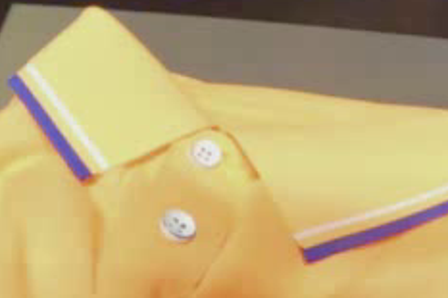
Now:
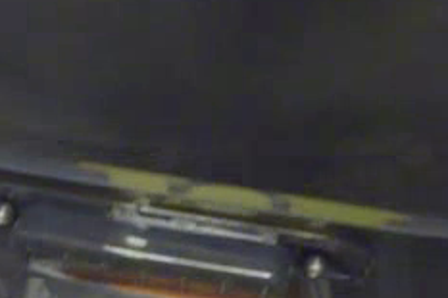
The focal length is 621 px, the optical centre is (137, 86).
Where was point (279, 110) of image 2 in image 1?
out of view
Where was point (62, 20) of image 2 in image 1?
out of view
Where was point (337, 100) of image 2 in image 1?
out of view
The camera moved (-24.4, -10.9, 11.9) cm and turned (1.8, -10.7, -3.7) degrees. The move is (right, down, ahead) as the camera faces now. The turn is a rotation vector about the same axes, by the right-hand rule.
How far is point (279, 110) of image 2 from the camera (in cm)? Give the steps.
Same point in image 1: out of view, so can't triangulate
Depth: about 66.0 cm
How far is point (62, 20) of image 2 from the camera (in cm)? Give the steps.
Same point in image 1: out of view, so can't triangulate
Depth: about 60.5 cm
